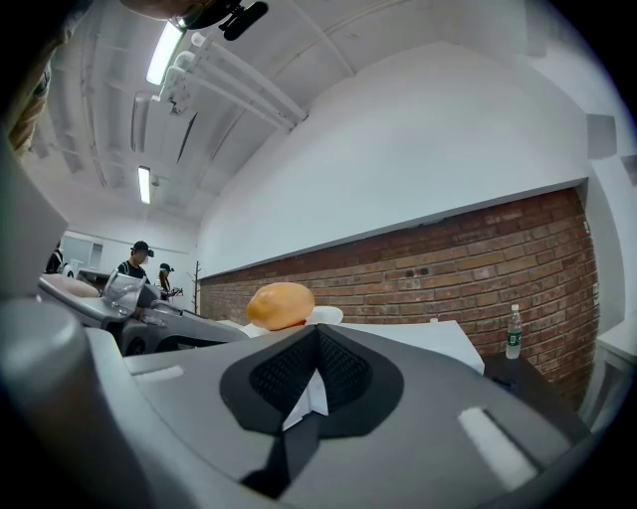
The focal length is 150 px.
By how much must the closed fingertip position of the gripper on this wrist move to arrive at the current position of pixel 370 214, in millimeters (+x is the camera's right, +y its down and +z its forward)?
(272, -241, 611)

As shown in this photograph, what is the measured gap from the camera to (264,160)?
158.8 centimetres

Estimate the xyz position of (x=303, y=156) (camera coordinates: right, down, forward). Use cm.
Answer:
(-12.6, -79.8, 112.9)

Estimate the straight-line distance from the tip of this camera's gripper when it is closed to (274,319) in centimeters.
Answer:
9.1

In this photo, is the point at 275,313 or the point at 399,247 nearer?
the point at 275,313

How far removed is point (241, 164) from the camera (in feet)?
6.793

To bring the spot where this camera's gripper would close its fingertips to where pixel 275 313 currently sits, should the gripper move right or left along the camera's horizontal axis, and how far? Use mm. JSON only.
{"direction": "left", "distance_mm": 47}

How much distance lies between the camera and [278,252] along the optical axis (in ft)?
3.685

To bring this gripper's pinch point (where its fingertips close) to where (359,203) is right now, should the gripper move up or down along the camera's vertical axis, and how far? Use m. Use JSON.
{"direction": "up", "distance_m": 0.311}

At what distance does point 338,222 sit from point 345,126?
0.750m

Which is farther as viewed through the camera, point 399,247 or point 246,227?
point 246,227

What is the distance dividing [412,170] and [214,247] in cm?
279.3

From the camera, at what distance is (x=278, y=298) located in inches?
7.18

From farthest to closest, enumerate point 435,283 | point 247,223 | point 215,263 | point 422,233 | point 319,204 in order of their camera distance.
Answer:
1. point 215,263
2. point 247,223
3. point 319,204
4. point 422,233
5. point 435,283

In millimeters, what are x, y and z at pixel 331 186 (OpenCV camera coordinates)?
(87, -411, 895)

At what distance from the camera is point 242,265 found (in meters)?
1.484

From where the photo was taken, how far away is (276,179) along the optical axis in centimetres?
132.2

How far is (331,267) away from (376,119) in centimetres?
103.1

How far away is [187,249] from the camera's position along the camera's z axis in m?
3.247

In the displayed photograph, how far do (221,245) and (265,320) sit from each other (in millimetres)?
2320

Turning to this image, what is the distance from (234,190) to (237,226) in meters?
0.783

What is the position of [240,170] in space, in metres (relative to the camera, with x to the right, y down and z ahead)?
(-1.262, -1.320, 2.100)

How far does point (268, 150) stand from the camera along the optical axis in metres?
1.580

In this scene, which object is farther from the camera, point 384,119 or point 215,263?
point 215,263

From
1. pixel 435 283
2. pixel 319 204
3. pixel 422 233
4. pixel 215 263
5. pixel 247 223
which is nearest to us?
pixel 435 283

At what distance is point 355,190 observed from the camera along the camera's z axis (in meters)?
0.787

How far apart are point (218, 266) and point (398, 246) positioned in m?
2.314
